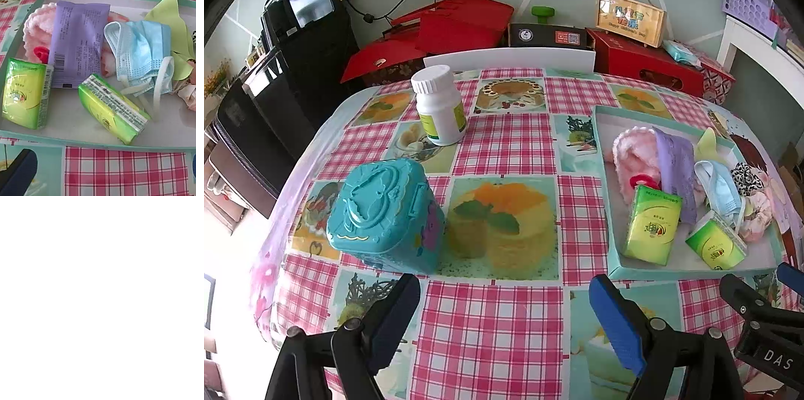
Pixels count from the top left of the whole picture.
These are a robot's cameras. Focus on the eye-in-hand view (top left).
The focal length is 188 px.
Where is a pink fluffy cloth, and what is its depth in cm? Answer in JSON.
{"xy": [37, 27], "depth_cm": 20.8}
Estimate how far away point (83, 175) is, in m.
0.168
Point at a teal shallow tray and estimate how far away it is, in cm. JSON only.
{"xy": [119, 146], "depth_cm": 15.3}
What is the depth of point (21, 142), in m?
0.181
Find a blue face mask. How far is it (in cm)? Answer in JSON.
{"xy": [140, 52], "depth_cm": 18.7}
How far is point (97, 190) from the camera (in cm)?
16.2
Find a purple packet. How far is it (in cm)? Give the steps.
Position in the image: (79, 42)
Edges: (51, 42), (102, 48)
Apparent span = √((102 − 51)² + (48 − 42)²) = 51 px
True span ≈ 5.5 cm
Distance = focal length × true span / apparent span = 188 × 5.5 / 51 = 20.3 cm
